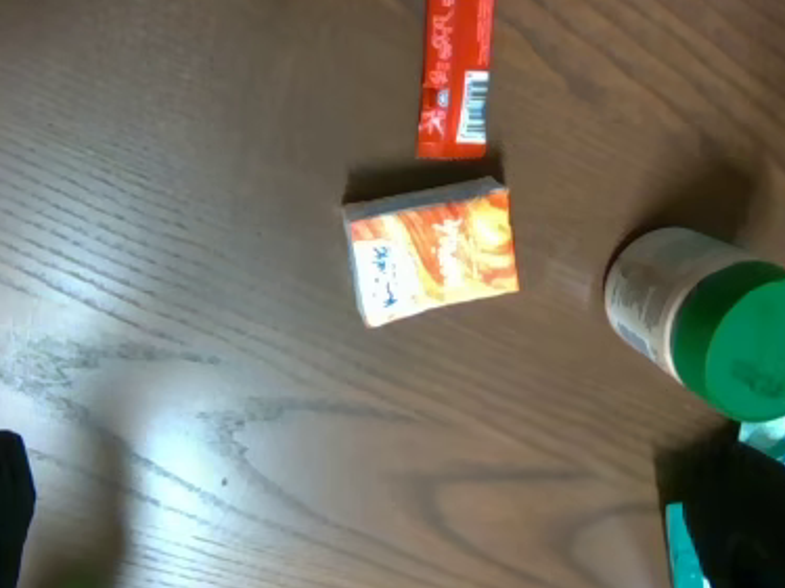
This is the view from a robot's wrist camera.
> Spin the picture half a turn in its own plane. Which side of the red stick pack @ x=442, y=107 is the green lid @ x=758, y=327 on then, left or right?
Left.
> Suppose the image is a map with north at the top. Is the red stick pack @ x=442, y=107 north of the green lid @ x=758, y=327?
Yes.
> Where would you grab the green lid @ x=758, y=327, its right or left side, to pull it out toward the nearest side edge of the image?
Right.
